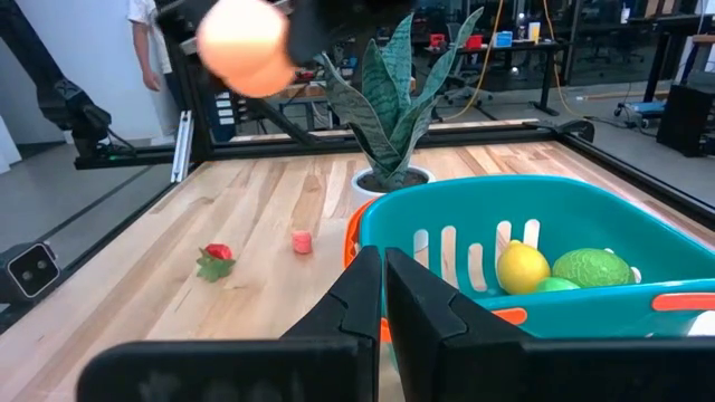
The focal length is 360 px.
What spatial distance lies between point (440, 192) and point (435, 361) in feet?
0.813

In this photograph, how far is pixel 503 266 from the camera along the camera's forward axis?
0.304 meters

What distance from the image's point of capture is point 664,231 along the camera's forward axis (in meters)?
0.245

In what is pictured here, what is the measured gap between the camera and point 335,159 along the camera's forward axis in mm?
715

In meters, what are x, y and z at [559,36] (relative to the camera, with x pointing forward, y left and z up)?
(3.456, -1.941, 1.581)

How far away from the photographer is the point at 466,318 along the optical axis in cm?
6.4

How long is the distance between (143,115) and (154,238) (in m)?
3.330

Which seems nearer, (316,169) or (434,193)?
(434,193)

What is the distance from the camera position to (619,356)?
3.5 cm

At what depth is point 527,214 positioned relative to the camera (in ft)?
1.015

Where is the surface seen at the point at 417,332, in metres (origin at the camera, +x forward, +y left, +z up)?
(0.070, -0.012, -0.025)

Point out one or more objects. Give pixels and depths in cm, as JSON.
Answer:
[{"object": "lime", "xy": [593, 268], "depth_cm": 26.8}, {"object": "lemon", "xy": [522, 268], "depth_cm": 28.7}]

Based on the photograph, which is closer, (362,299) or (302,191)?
(362,299)

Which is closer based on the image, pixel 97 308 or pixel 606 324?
pixel 606 324

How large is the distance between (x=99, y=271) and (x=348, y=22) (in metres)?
0.392

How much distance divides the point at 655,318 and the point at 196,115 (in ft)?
2.408

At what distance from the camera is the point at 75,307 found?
1.180ft

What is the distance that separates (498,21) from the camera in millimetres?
3136
